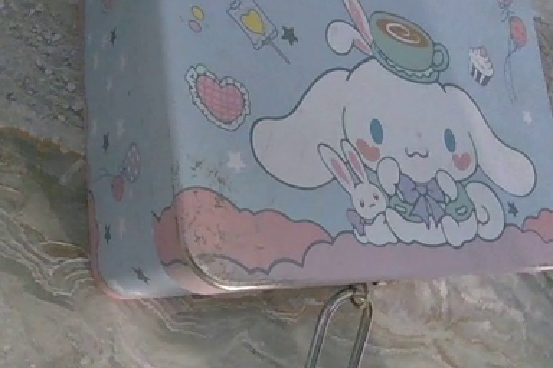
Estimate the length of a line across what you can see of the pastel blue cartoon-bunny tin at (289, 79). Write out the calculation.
True span ≈ 18.1 cm
Endpoints: (87, 92), (540, 63)
Apparent span = √((540 − 87)² + (92 − 63)²) = 454 px
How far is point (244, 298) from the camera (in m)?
0.232
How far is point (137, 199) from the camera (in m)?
0.160
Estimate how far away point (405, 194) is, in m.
0.177
